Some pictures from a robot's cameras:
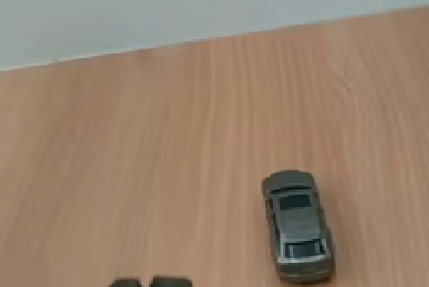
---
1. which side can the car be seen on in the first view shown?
right
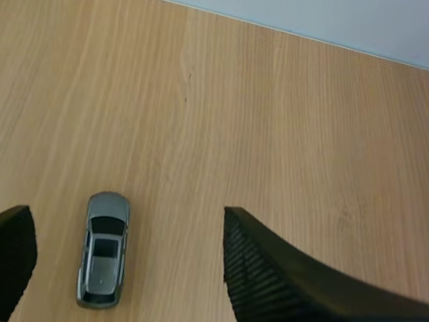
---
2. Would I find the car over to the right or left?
left
